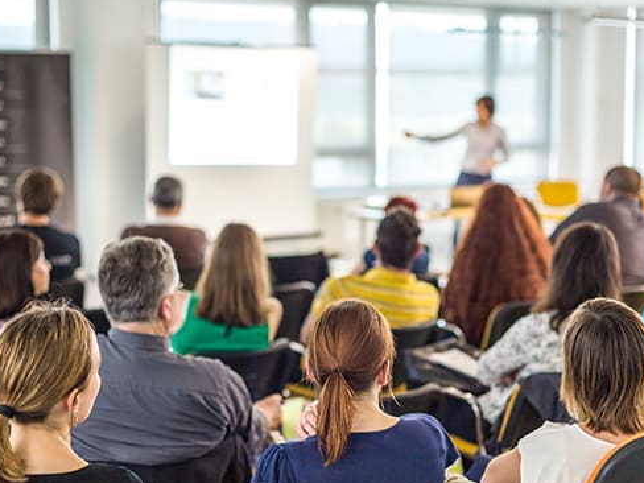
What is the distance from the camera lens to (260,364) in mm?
3606

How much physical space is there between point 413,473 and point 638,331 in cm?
54

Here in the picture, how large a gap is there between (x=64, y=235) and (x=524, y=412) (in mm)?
2925

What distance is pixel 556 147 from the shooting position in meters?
12.6

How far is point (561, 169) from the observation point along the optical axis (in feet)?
41.3

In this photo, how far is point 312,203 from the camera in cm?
956

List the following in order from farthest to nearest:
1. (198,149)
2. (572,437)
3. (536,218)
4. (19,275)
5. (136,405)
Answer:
(198,149), (536,218), (19,275), (136,405), (572,437)

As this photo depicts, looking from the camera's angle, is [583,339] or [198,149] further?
[198,149]

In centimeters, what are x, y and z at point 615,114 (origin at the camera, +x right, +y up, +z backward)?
(341, 148, -1239)

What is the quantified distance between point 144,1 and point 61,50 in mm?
953

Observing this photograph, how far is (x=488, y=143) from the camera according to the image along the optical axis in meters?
9.71

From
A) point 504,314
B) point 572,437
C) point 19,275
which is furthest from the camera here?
point 504,314

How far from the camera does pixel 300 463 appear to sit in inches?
81.8

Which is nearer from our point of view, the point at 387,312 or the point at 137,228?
the point at 387,312

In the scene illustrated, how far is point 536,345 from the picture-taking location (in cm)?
347

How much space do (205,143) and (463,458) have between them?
542 cm

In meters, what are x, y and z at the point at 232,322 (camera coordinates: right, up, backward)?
(-0.33, -0.30, -3.90)

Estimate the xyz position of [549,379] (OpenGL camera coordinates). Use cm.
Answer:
(65, -39, -303)

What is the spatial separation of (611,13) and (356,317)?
11.0m

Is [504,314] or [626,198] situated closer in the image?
[504,314]

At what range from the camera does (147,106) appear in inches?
336

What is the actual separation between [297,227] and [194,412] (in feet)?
22.7

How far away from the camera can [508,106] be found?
39.8ft
